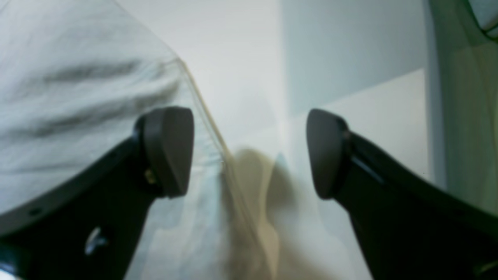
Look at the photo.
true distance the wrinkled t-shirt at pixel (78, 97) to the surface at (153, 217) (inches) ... 4
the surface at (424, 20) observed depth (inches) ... 7
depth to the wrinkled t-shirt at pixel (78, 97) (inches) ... 6
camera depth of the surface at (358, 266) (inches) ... 5
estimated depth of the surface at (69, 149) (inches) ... 6
